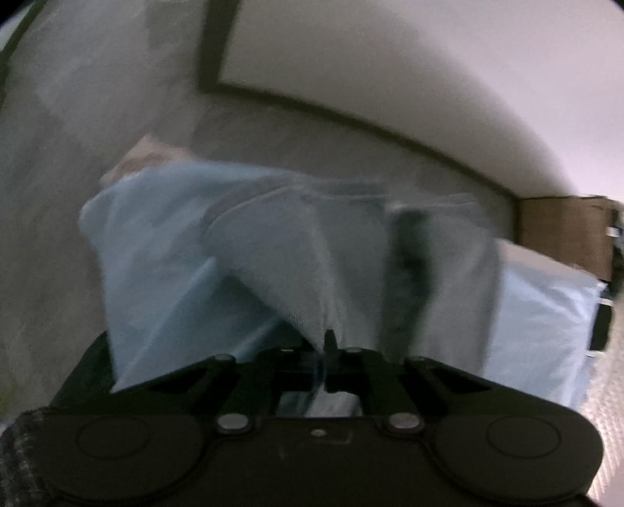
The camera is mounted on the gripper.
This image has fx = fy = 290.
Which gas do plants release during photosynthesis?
Oxygen
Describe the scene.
A black gripper is in front of a grey piece of fabric lying on light blue material. Behind it are a grey floor and a white wall with a dark strip along its base. A brown box stands at the right side.
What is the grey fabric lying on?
The grey fabric is lying on light blue material.
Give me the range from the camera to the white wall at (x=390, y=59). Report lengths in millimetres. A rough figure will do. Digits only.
496
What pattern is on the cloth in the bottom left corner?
It has a dark checked pattern.
